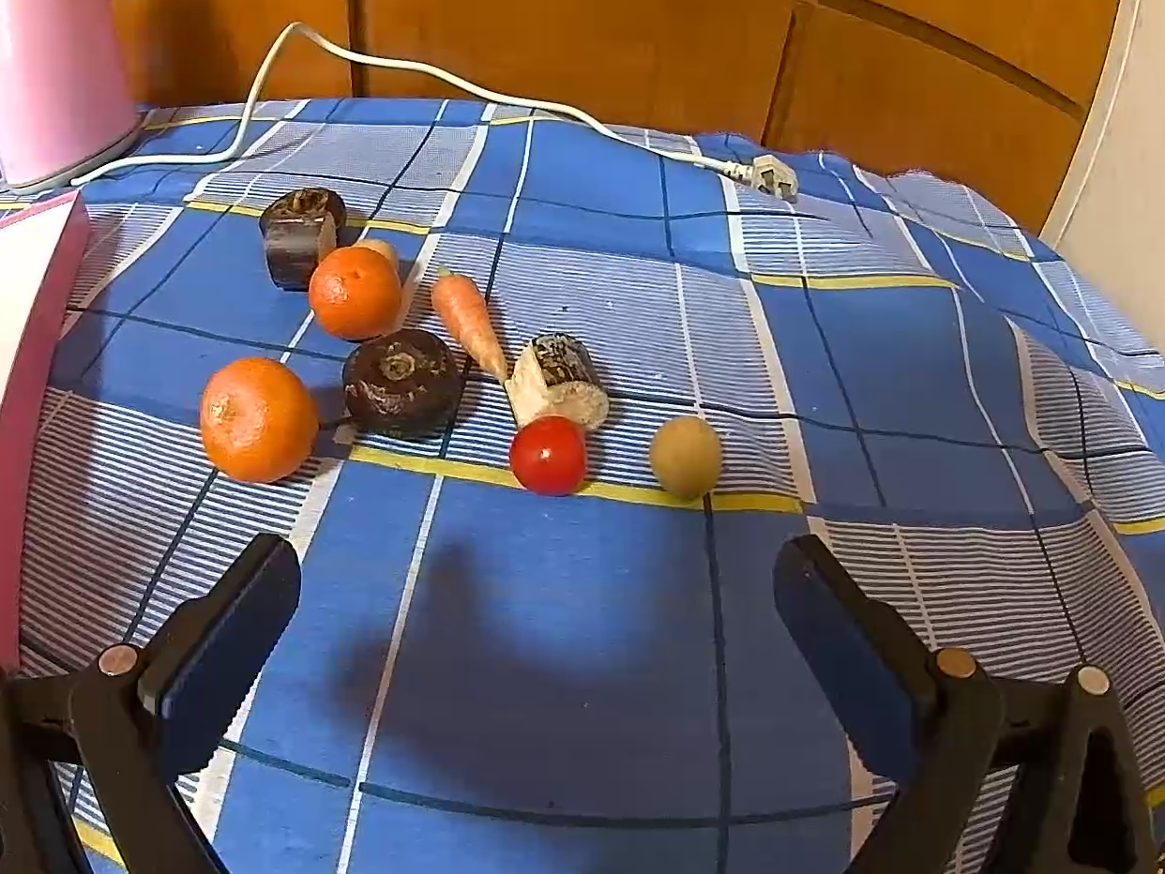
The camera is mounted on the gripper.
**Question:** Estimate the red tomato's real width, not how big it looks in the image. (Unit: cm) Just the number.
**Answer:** 2.4

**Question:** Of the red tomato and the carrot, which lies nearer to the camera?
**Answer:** red tomato

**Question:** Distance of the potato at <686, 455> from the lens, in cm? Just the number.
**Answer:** 18.6

